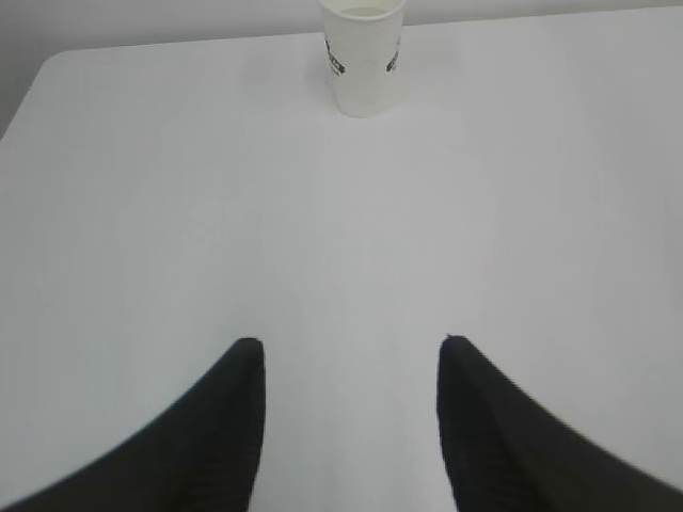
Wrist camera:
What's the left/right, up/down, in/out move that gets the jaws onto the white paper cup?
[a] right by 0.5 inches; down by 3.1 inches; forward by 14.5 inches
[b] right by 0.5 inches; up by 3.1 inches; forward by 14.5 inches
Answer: b
